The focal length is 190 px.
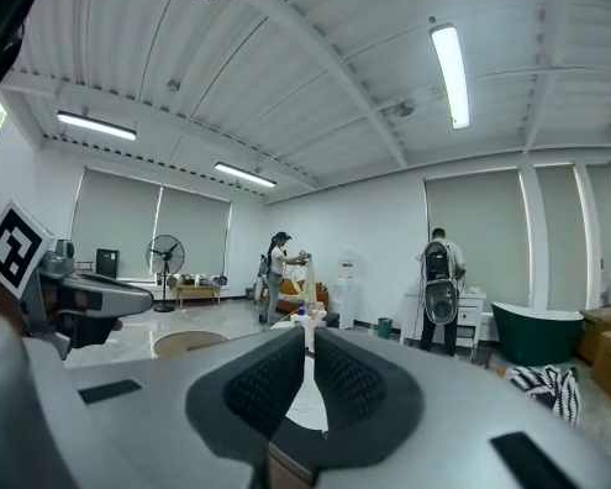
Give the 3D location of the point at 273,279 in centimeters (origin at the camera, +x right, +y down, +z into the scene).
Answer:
(-48.3, 53.1, 276.1)

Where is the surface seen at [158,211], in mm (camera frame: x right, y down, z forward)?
(-3119, -670, 3342)

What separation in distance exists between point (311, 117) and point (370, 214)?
6.164 feet

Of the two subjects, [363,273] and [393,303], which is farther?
[363,273]

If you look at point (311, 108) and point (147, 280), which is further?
point (147, 280)

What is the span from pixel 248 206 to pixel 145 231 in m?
2.538

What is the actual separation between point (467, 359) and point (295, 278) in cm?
339.1

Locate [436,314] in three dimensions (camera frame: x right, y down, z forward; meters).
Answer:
(1.371, 0.747, 1.657)

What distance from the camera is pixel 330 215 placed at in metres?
3.716

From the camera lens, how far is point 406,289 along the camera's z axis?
2.624 metres

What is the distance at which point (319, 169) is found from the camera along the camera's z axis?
132.33 inches

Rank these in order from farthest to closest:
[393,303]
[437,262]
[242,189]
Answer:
[242,189] > [393,303] > [437,262]

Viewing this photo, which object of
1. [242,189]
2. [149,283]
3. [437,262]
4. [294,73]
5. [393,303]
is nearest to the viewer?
[294,73]

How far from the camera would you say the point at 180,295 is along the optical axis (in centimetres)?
323.8

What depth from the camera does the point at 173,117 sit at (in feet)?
5.797

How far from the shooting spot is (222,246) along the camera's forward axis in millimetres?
4323

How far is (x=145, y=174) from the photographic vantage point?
309.5 cm

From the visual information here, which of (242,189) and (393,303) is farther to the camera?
(242,189)

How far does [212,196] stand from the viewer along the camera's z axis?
4.135 metres

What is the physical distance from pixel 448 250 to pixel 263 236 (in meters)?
4.312

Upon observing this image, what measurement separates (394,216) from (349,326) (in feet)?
6.504

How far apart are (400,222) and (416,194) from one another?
53.0 cm

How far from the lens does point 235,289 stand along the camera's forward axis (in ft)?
14.532
